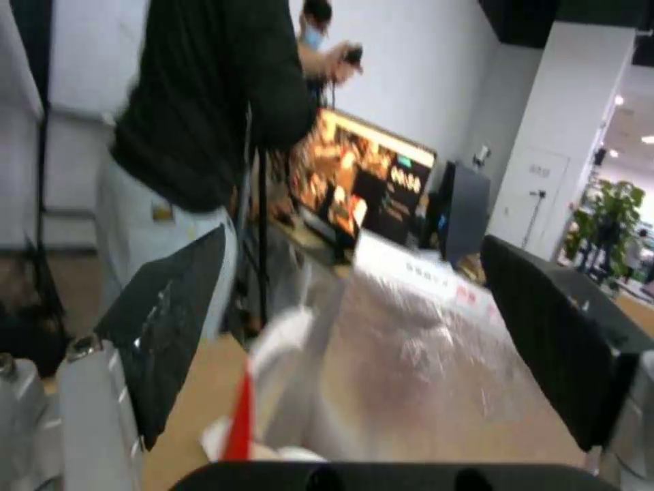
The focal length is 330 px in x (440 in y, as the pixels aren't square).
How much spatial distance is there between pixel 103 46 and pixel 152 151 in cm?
176.7

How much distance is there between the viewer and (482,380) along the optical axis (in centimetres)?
35.3

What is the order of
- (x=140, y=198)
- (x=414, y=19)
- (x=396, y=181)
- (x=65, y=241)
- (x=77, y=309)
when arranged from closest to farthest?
(x=140, y=198), (x=396, y=181), (x=77, y=309), (x=65, y=241), (x=414, y=19)

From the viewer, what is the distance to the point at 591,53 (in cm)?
393.8

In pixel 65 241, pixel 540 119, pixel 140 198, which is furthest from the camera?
pixel 540 119

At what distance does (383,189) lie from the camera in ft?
4.718

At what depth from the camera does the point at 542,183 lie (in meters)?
4.267

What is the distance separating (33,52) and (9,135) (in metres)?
1.242

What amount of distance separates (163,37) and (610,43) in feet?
16.559

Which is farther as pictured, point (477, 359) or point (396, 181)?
point (396, 181)

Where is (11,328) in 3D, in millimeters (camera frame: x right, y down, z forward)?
(-1486, 281, 1535)

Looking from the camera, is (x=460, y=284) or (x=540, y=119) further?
(x=540, y=119)

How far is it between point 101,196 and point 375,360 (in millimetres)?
808

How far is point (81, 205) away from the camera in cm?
228.4

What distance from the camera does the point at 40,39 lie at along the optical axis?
1.178m

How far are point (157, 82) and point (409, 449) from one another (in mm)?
770

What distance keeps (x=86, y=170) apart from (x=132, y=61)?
654 millimetres

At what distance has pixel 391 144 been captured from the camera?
1.415m

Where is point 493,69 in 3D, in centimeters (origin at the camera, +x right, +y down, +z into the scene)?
(239.4, -193.2, 471.0)

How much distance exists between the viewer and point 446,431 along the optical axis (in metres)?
0.362

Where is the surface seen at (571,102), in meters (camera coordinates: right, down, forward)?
(3.043, -1.360, 4.057)

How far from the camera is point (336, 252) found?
5.135ft

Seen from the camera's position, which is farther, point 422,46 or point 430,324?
point 422,46
